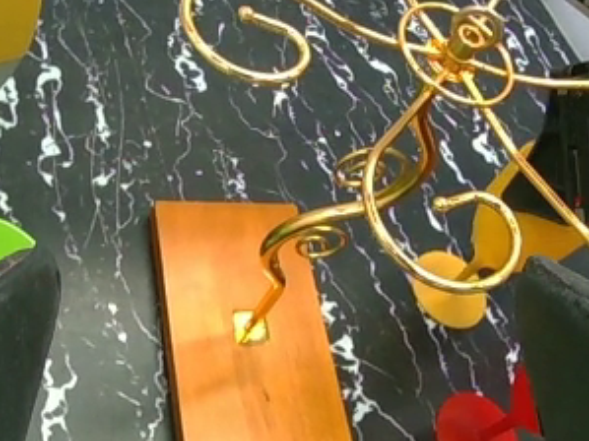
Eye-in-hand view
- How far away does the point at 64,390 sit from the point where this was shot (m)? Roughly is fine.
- Roughly 0.51 m.
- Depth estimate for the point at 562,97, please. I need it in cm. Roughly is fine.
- It's roughly 46 cm from the lens.
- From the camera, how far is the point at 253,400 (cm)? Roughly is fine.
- Approximately 54 cm.
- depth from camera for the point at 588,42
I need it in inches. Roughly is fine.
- Close to 40 in.
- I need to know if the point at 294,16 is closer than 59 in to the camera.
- Yep
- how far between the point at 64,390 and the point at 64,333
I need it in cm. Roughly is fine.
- Estimated: 4 cm.
